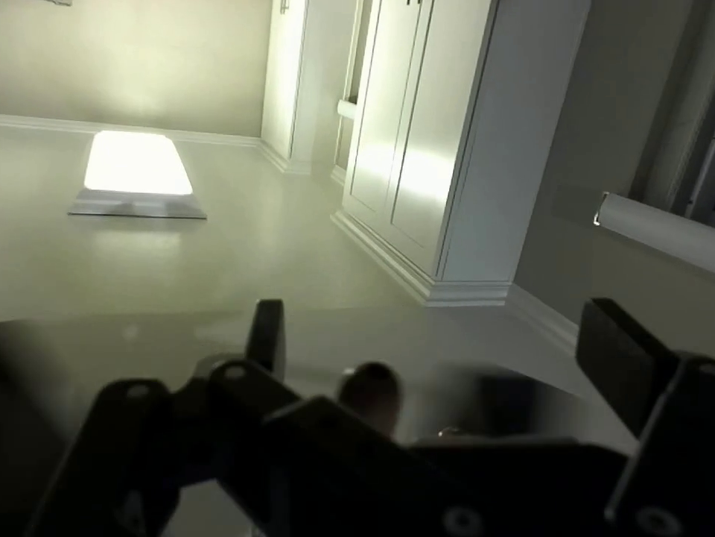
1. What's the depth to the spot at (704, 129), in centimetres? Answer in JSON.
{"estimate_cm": 143.7}
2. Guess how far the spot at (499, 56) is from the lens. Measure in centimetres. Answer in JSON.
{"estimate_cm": 170.9}
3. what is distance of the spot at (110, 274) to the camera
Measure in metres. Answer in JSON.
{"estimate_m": 1.866}
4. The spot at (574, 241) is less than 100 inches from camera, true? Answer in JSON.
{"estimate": true}
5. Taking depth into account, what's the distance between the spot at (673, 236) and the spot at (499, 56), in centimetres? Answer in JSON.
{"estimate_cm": 72.8}
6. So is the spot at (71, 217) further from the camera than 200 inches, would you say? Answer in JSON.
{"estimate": false}
